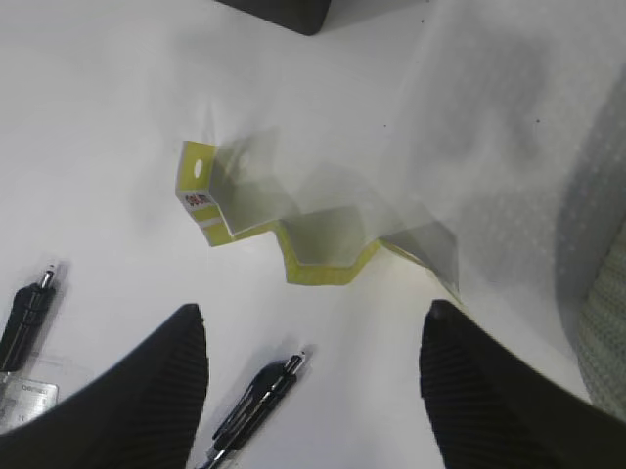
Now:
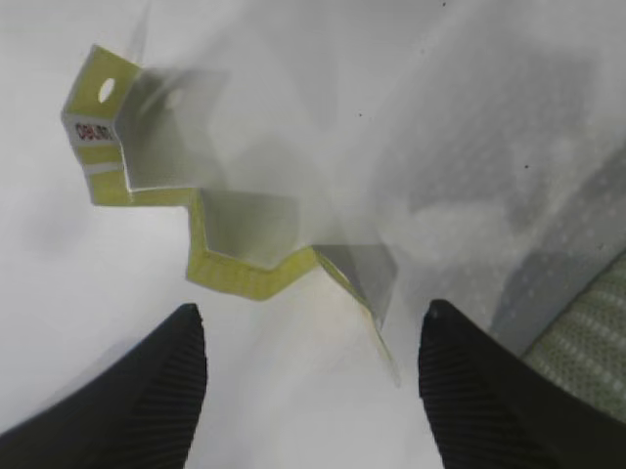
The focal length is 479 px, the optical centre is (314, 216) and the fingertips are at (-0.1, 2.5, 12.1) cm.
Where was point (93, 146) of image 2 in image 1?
[200, 208]
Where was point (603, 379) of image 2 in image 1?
out of view
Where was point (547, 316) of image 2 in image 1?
[604, 240]
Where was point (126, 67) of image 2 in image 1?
[207, 149]
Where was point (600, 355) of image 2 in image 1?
out of view
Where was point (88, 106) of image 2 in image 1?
[189, 182]
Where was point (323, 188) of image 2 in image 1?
[373, 191]
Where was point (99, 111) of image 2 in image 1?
[197, 184]
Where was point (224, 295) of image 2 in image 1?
[318, 286]
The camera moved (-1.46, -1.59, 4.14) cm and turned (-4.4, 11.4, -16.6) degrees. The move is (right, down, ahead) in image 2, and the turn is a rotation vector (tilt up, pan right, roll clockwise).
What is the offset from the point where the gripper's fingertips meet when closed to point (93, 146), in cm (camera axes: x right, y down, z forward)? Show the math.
Same point in image 1: (200, 208)
Lens distortion: small
With the camera's turn undone = (200, 208) rotated by (4.4, -11.4, 16.6) degrees = (106, 120)
Disparity in y = 120 - 146 = -26 px
Pixels from centre = 120 - 216 = -96 px
Depth = (focal length × move down - pixels from centre × move ahead) / disparity = (479 × (-1.59) - (-96) × 4.14) / (-26) = (-761.61 - (-397.44)) / (-26) = -364.17 / (-26) = 14.0 cm
Right of the camera = (x - centre x) × depth / focal length = (93 - 314) × 14.0 / 479 = -6.5 cm
Down from the camera = (y - centre y) × depth / focal length = (146 - 216) × 14.0 / 479 = -2.0 cm
From the fingertips = (right, down, depth) - fingertips = (-6.5, -2.0, 14.0) - (-0.1, 2.5, 12.1) = (-6.4, -4.5, 1.9) cm
Would closing now pinch that exact spot? no
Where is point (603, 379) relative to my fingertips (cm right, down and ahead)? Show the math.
Same point in image 1: out of view, so can't triangulate
Depth ≈ 14.4 cm
Right of the camera = (x - centre x) × depth / focal length = (603 - 314) × 14.4 / 479 = 8.7 cm
Down from the camera = (y - centre y) × depth / focal length = (379 - 216) × 14.4 / 479 = 4.9 cm
From the fingertips = (right, down, depth) - fingertips = (8.7, 4.9, 14.4) - (-0.1, 2.5, 12.1) = (8.8, 2.4, 2.3) cm
Would closing now pinch that exact spot? no
